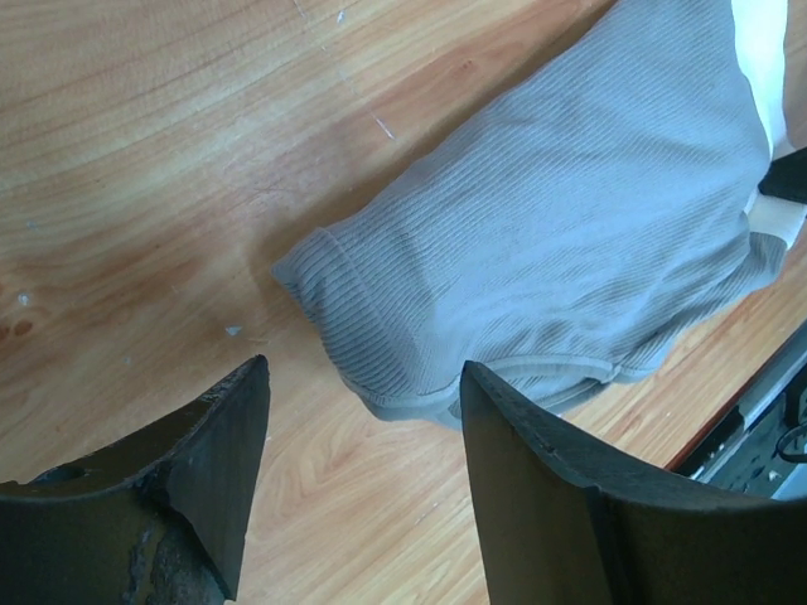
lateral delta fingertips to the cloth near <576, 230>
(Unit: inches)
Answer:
right 2.9 inches
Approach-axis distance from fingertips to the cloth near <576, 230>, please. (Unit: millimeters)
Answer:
60 millimeters
